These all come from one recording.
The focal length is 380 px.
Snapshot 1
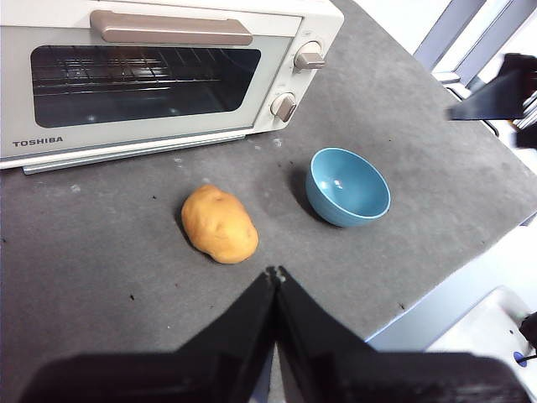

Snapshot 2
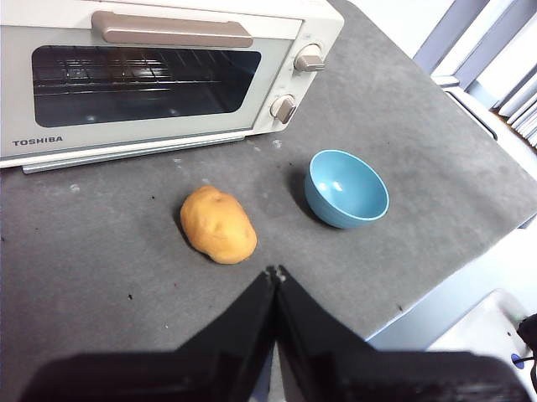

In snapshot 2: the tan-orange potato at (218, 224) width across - 0.068 metres.
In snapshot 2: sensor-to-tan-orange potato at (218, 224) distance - 0.395 metres.
